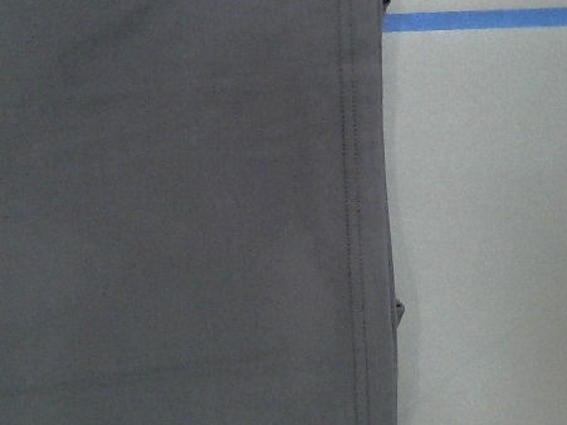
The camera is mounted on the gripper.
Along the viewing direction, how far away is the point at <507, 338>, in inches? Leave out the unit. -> 12.4
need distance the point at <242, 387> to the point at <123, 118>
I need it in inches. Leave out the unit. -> 6.4
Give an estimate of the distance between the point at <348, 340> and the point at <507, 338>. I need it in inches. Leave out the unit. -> 3.3
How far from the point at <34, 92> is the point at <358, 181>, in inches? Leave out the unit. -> 7.4
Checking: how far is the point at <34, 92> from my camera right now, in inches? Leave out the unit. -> 12.7
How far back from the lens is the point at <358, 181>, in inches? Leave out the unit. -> 12.4
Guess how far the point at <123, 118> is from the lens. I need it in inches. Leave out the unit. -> 12.6
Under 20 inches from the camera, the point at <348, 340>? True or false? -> True
